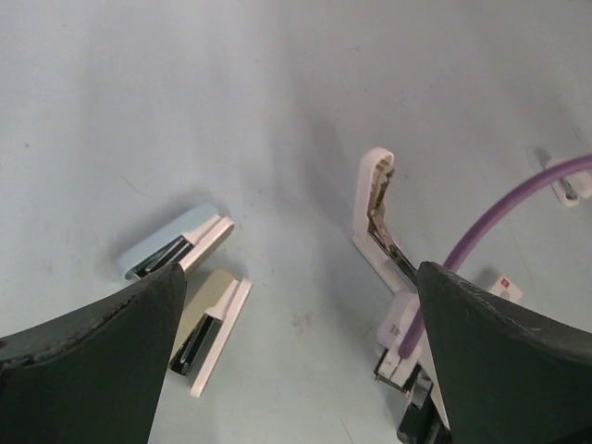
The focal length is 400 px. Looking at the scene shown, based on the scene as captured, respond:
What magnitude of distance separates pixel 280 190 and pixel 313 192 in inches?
1.43

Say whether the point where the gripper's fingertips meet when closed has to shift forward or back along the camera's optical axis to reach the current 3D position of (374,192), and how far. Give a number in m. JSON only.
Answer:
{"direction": "forward", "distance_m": 0.208}

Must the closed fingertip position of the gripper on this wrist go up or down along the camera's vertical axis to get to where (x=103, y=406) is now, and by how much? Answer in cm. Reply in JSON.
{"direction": "down", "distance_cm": 2.4}

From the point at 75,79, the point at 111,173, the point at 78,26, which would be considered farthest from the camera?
the point at 78,26

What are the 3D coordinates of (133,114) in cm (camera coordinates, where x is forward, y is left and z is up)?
(42.9, 17.4, 11.5)

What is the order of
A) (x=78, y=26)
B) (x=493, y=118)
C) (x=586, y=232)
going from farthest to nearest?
(x=493, y=118)
(x=586, y=232)
(x=78, y=26)

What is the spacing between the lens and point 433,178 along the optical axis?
484 millimetres

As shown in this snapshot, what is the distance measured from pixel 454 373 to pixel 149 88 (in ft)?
1.445

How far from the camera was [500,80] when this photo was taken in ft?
1.939

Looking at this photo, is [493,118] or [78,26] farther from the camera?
[493,118]

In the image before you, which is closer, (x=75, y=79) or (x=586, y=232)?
(x=75, y=79)

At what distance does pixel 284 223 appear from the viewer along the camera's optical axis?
0.416 metres

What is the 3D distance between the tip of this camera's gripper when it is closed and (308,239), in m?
0.266

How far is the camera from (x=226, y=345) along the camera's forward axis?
0.355m

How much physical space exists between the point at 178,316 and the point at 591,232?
565 millimetres

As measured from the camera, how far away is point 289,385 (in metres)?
0.353

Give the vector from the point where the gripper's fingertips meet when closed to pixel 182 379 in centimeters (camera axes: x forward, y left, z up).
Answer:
(18.6, 9.7, -11.5)

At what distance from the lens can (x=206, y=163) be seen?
0.425 metres

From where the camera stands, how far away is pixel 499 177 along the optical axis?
51.0 centimetres

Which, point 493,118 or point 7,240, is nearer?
point 7,240

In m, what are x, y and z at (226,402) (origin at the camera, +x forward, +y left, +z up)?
(0.337, 0.059, -0.153)

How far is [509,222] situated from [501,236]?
0.084ft

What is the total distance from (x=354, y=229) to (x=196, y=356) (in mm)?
194

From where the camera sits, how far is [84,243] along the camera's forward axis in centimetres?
36.5

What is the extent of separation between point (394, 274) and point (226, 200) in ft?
0.622

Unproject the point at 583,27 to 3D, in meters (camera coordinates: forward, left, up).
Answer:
(0.710, -0.529, 0.359)

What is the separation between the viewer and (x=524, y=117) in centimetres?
57.0
